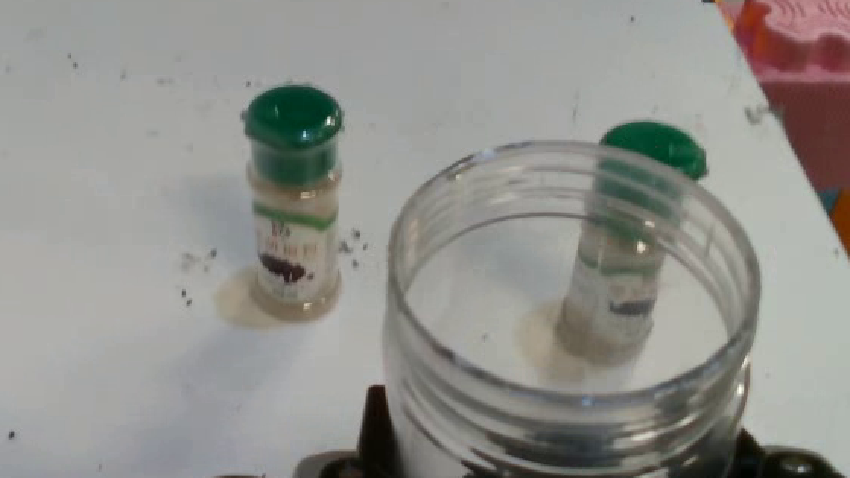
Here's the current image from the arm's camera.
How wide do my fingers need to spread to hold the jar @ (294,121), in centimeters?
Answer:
About 3.3 centimeters.
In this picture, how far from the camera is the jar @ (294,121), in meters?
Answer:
Roughly 0.343 meters from the viewpoint.
